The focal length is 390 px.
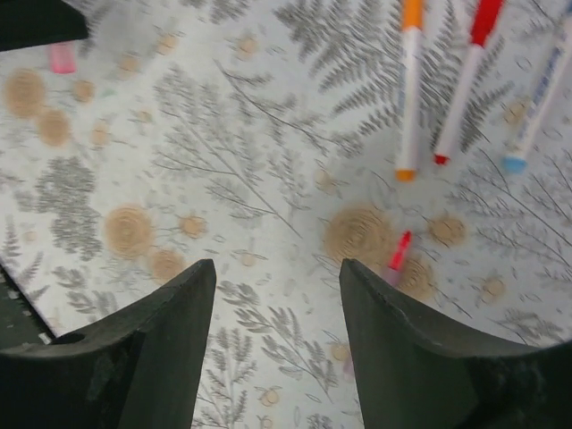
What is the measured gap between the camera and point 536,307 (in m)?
0.236

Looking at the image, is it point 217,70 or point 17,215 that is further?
point 17,215

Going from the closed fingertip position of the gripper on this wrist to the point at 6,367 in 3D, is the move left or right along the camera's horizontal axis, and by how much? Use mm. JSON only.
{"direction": "left", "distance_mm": 28}

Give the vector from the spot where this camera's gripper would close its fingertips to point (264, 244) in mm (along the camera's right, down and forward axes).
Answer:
(-12, 1, 121)

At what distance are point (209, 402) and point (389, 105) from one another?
245 mm

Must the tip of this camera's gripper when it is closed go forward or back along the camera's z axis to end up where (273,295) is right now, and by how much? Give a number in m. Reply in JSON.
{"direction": "forward", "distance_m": 0.121}

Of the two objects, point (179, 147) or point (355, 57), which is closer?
point (355, 57)

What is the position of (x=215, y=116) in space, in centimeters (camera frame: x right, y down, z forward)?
(-5.0, -7.0, 27.5)

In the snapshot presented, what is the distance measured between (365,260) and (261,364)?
10.5 centimetres

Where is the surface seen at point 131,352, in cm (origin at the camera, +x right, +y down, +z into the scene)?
(-2.8, 2.5, 6.9)

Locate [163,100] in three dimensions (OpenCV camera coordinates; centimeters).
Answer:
(-9.1, -8.4, 28.4)

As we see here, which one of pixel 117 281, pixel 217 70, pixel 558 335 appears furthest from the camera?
pixel 117 281

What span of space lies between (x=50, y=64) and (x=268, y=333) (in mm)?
271

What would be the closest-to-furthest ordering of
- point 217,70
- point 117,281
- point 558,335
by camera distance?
point 558,335
point 217,70
point 117,281

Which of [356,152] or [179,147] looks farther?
[179,147]

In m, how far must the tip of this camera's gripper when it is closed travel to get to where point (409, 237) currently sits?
0.128

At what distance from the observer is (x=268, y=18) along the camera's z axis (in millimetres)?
265

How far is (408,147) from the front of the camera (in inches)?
9.41

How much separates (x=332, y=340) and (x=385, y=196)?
103 millimetres

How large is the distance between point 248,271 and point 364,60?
0.162 metres

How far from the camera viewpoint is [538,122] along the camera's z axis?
0.225 meters

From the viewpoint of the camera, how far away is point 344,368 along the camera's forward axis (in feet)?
0.853

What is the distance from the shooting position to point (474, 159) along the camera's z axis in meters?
0.241

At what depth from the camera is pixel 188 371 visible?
0.109 m

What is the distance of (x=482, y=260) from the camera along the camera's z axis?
0.792ft

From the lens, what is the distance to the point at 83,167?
299mm

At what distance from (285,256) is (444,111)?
0.139 m
